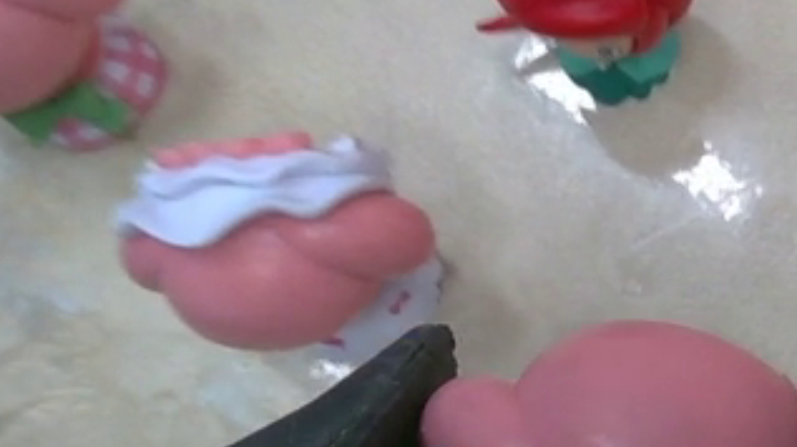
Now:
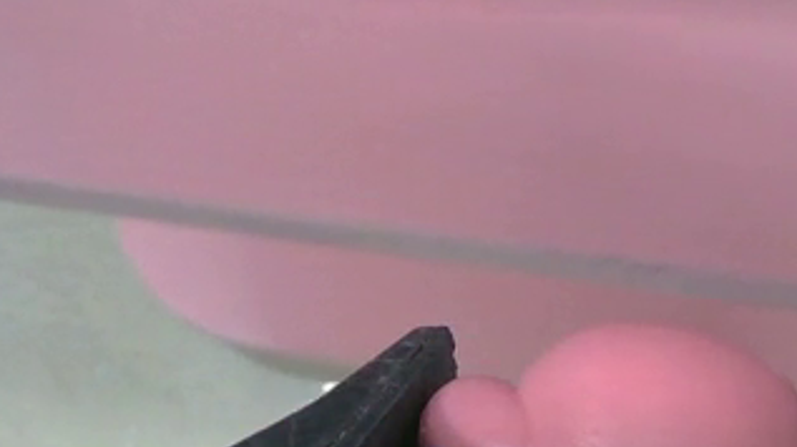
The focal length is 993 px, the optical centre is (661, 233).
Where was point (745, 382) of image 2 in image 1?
moved
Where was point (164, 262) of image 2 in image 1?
out of view
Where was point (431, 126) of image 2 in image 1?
out of view
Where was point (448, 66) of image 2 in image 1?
out of view
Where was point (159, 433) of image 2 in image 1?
out of view
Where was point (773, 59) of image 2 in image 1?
out of view
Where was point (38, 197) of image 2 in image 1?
out of view
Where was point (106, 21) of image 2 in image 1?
out of view
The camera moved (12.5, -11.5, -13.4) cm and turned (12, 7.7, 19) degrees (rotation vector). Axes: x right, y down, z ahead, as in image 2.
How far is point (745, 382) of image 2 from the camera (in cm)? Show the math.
Match in image 1: it moved, so can't triangulate
Depth ~ 11.1 cm
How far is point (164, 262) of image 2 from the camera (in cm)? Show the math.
Match in image 1: out of view, so can't triangulate
Depth ~ 37.5 cm
